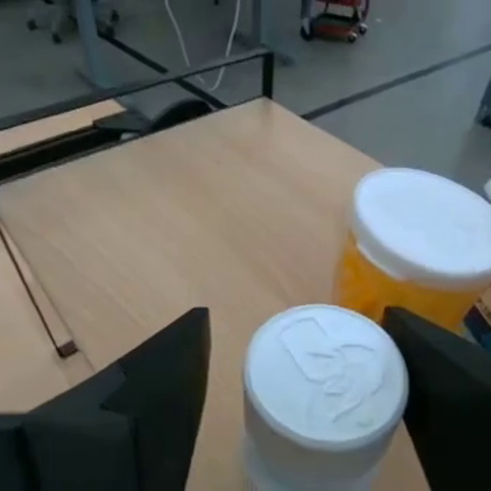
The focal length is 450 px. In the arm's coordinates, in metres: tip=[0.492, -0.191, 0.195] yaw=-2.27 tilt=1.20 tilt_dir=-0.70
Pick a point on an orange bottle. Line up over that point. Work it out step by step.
Orange bottle: pixel (424, 259)
Where the gripper would land: (284, 433)
Offset right in the picture ~ 0.034 m
Offset up in the picture ~ 0.014 m
Picture right, in the arm's axes = (cos(yaw), sin(yaw)) = (cos(-2.27), sin(-2.27)) = (-0.644, -0.765)
Picture up, in the arm's axes = (-sin(yaw), cos(yaw)) = (0.765, -0.644)
Move = offset right * picture right + offset up * picture up = 0.034 * (-0.644, -0.765) + 0.014 * (0.765, -0.644) = (-0.011, -0.035) m
Target = tip + move = (0.492, -0.191) + (-0.011, -0.035) = (0.481, -0.226) m
Length of the move = sqrt((-0.011)**2 + (-0.035)**2) = 0.037 m
Already lined up (within 0.02 m)? 0.037 >= 0.02, so no
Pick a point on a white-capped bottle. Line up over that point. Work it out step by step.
White-capped bottle: pixel (323, 371)
Where the gripper would land: (284, 433)
Offset right in the picture ~ 0.003 m
Offset up in the picture ~ -0.021 m (measured in the arm's xy plane; from this camera angle, the point appears above the landing spot)
Picture right, in the arm's axes = (cos(yaw), sin(yaw)) = (cos(-2.27), sin(-2.27)) = (-0.644, -0.765)
Picture up, in the arm's axes = (-sin(yaw), cos(yaw)) = (0.765, -0.644)
Move = offset right * picture right + offset up * picture up = 0.003 * (-0.644, -0.765) + (-0.021) * (0.765, -0.644) = (-0.018, 0.011) m
Target = tip + move = (0.492, -0.191) + (-0.018, 0.011) = (0.474, -0.180) m
Length of the move = sqrt((-0.018)**2 + 0.011**2) = 0.021 m
Already lined up (within 0.02 m)? 0.021 >= 0.02, so no
